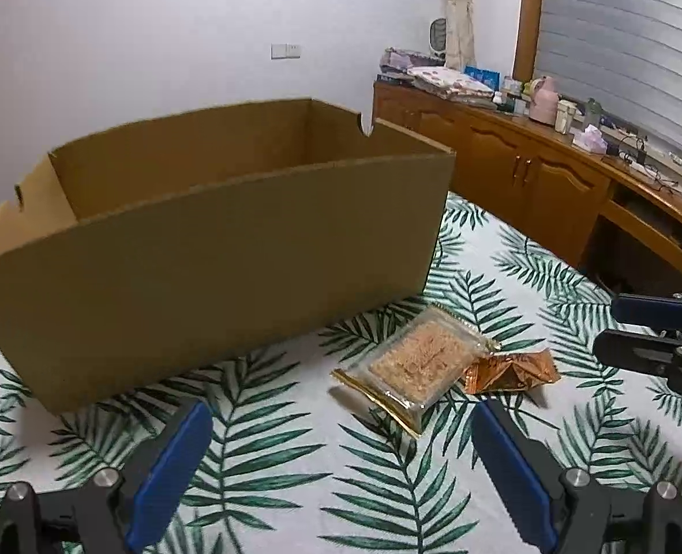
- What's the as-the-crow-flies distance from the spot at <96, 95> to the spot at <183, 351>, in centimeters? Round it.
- 186 cm
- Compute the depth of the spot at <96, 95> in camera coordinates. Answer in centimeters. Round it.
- 131 cm
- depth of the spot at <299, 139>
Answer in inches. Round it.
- 16 in
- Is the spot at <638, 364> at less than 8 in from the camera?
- yes
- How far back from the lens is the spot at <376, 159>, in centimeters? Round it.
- 19 cm
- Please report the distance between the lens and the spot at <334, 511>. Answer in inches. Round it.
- 6 in
